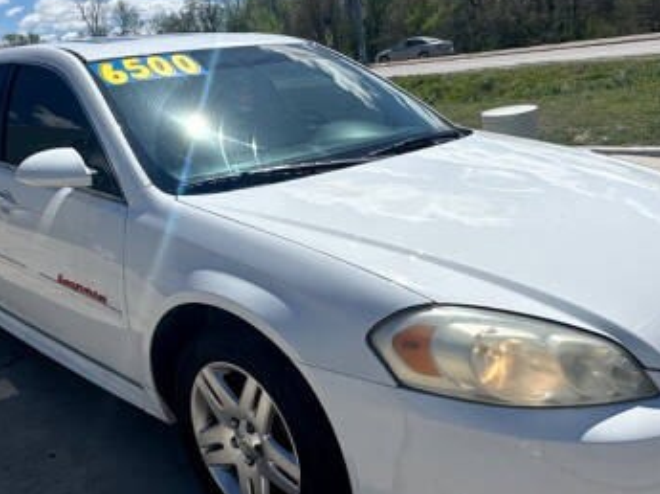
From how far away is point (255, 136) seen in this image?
280 centimetres

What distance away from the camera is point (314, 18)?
70.5 metres

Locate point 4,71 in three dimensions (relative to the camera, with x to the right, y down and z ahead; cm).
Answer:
(-158, -85, 348)

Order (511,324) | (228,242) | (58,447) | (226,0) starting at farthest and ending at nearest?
(226,0)
(58,447)
(228,242)
(511,324)

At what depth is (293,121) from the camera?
9.75 feet

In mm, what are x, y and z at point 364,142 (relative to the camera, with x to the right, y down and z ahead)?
(133, -418, 2987)

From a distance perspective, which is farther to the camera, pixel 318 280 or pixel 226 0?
pixel 226 0

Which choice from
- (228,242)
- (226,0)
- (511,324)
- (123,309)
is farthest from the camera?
(226,0)

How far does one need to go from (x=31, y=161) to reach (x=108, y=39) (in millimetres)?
1224

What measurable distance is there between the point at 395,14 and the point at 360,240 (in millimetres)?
70959

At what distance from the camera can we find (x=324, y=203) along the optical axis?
7.60ft

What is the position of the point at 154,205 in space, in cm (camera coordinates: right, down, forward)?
(-59, -14, 242)

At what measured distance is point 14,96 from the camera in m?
3.34

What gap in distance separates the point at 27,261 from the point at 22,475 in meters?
0.89

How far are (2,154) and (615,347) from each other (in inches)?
109

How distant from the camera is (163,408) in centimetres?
258

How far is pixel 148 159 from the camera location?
101 inches

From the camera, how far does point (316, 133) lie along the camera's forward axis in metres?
2.96

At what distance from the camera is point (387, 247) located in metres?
2.01

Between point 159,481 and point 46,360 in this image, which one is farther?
point 46,360

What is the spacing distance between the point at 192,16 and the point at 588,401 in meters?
61.4

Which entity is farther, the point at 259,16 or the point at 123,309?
the point at 259,16

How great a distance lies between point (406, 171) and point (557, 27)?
61543 millimetres
